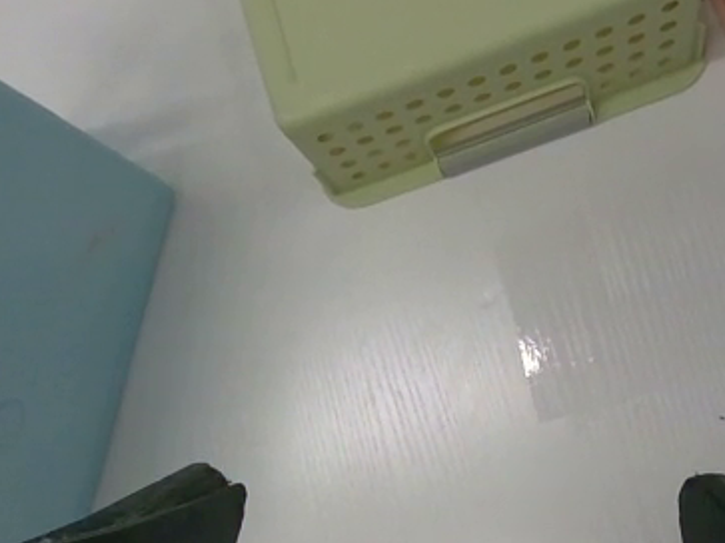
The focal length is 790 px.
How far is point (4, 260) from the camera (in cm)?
31.4
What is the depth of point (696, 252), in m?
0.387
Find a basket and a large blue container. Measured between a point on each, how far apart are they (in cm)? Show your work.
Basket: at (430, 46), depth ≈ 32.7 cm
Large blue container: at (0, 240), depth ≈ 30.9 cm
Offset in the image plane ≈ 18.9 cm
Depth offset = 32.7 − 30.9 = 1.8 cm
Straight-line distance = √(offset in the image plane² + depth offset²) = √(18.9² + 1.8²) = 19.0 cm
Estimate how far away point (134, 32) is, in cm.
44.5
